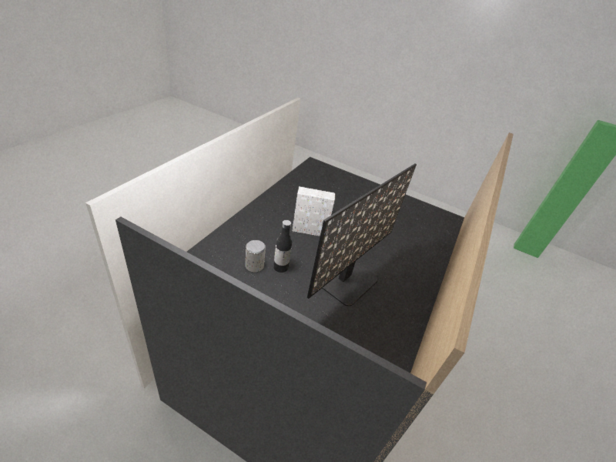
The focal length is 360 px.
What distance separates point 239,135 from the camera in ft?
5.478

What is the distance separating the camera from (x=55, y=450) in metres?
1.585

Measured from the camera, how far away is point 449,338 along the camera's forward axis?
0.795 metres

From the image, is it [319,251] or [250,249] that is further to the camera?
[250,249]

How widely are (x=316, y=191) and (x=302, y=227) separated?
0.181m

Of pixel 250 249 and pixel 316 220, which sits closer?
pixel 250 249

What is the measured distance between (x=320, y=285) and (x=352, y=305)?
206mm

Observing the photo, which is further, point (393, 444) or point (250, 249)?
point (250, 249)

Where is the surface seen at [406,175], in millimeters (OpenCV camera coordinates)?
(359, -203, 1324)

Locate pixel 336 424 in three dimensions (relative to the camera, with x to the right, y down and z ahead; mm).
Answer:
(85, 572, 1076)

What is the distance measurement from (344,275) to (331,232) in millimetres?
391

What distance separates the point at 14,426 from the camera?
1.631 m

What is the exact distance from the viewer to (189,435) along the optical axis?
1705mm

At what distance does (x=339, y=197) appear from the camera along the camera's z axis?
6.284 ft

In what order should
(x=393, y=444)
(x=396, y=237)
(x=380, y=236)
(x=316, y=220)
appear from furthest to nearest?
1. (x=396, y=237)
2. (x=316, y=220)
3. (x=380, y=236)
4. (x=393, y=444)

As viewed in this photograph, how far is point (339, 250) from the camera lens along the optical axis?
1196 millimetres

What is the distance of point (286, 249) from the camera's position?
1365mm

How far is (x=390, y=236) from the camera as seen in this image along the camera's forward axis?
1.724 m

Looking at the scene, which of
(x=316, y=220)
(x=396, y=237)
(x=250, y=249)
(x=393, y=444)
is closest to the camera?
(x=393, y=444)

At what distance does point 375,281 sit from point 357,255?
0.171 metres

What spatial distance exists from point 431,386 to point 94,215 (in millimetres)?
1072

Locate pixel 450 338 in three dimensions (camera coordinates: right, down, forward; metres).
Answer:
(0.306, 0.232, 0.786)

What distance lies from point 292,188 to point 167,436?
1.328m
